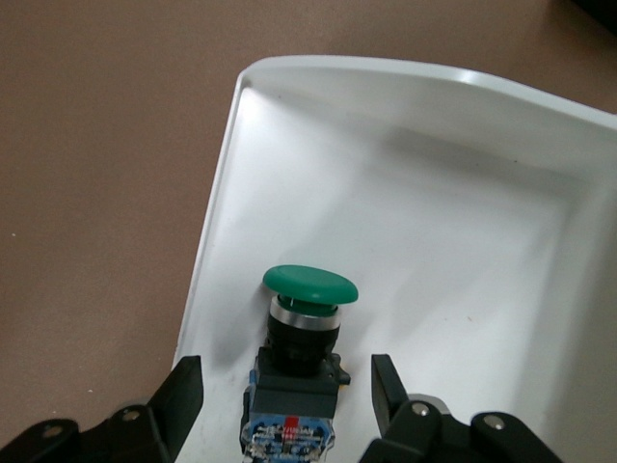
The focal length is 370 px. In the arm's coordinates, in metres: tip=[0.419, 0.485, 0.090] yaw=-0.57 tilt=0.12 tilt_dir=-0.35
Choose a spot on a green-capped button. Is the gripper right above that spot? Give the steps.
Green-capped button: at (309, 289)
Where the gripper would land: (286, 368)
Error right in the picture ≈ 0.010 m
Error up in the picture ≈ 0.038 m
Picture right, in the arm's axes = (cos(yaw), sin(yaw)) = (cos(-0.57), sin(-0.57)) = (0.842, -0.540)
Picture up, in the arm's axes = (-sin(yaw), cos(yaw)) = (0.540, 0.842)
Move = error right × picture right + error up × picture up = 0.010 × (0.842, -0.540) + 0.038 × (0.540, 0.842) = (0.029, 0.027) m
Target = tip + move = (0.419, 0.485) + (0.029, 0.027) = (0.448, 0.512) m
Distance to move = √(0.029² + 0.027²) = 0.040 m
Lined up (within 0.02 m)? 0.040 ≥ 0.02, so no
